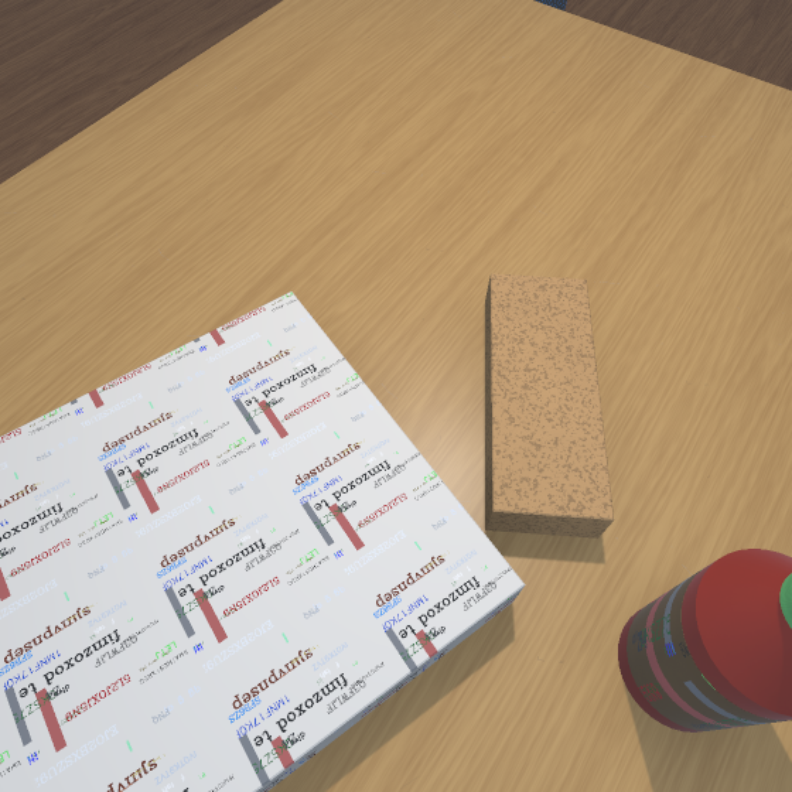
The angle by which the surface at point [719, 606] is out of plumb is 34 deg.
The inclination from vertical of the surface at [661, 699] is 0 deg.
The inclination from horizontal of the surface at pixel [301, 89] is 0 deg.
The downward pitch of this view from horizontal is 59 deg.
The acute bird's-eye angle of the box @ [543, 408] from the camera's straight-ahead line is 3 deg.
